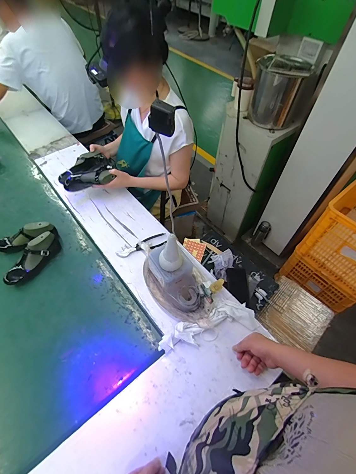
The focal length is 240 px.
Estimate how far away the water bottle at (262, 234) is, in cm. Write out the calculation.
Opposite edges: (268, 221), (254, 245)
Real size across the line of sight ~ 19.1 cm
Size in the image = sqrt((268 - 254)**2 + (245 - 221)**2) = 28 px
Depth = focal length * real size / size in the image = 240 * 19.1 / 28 = 163.7 cm
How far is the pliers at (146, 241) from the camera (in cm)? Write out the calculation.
Opposite edges: (116, 255), (167, 237)
Real size across the line of sight ~ 19.7 cm
Size in the image = sqrt((167 - 116)**2 + (255 - 237)**2) = 54 px
Depth = focal length * real size / size in the image = 240 * 19.7 / 54 = 87.6 cm
